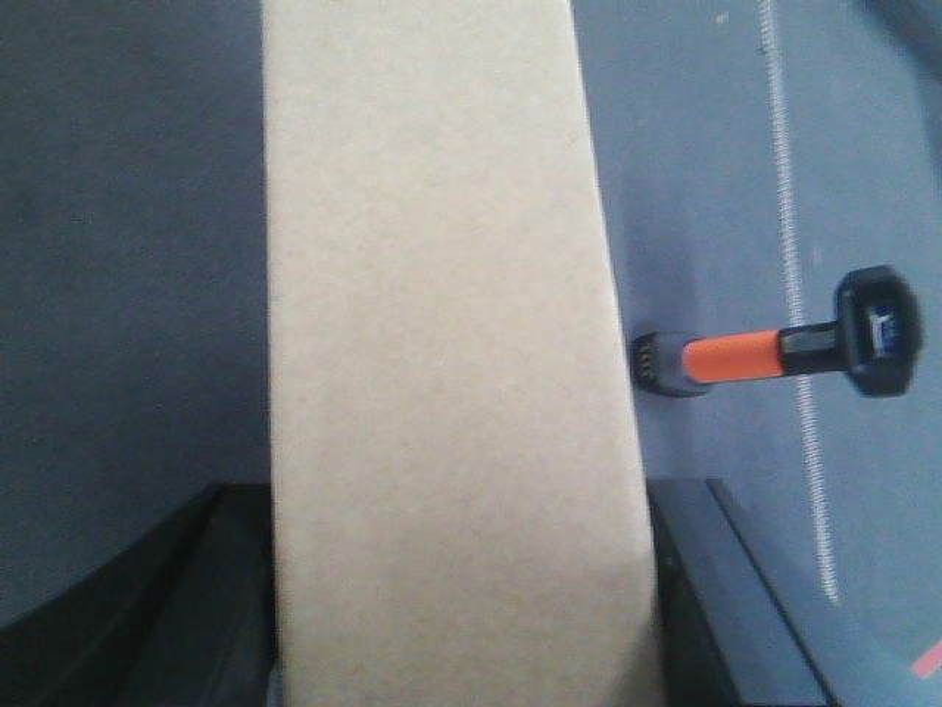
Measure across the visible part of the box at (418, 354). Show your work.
Actual span ≈ 4.3 cm
Endpoints: (271, 361), (623, 346)
Span in the image = √((623 - 271)² + (361 - 346)²) = 352 px
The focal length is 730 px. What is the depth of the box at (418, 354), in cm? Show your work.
Distance from the camera = focal length · actual span / span in the image = 730 · 4.3 / 352 = 8.9 cm
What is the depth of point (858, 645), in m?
0.065
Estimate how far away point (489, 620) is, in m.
0.081
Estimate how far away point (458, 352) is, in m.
0.088
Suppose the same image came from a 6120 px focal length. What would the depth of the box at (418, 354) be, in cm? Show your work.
Distance from the camera = focal length · actual span / span in the image = 6120 · 4.3 / 352 = 74.8 cm
